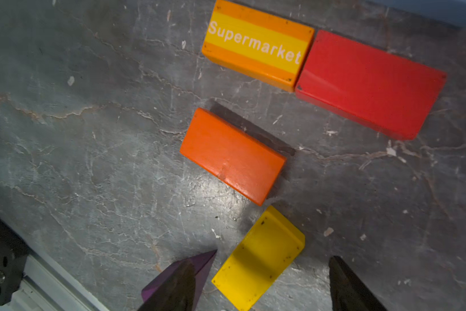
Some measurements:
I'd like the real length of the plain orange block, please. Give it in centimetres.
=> 5.9
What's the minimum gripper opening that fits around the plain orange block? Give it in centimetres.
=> 2.9
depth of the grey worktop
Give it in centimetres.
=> 15.6
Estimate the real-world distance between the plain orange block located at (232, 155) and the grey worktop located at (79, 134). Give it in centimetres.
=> 14.0
